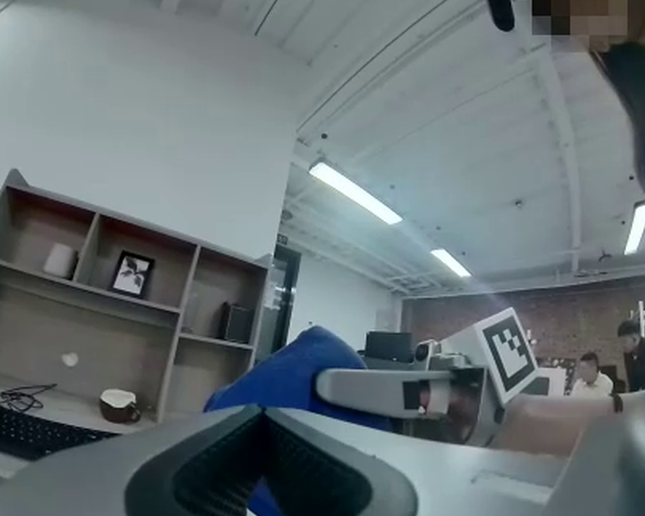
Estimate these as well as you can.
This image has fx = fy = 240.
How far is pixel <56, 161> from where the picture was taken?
50.3 cm.
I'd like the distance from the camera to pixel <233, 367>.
77.9 cm.
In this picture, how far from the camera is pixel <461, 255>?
409.3 cm.
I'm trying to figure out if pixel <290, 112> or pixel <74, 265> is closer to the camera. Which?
Pixel <74, 265>.
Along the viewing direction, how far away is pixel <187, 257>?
74.5 cm.
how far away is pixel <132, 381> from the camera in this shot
53.4 cm.
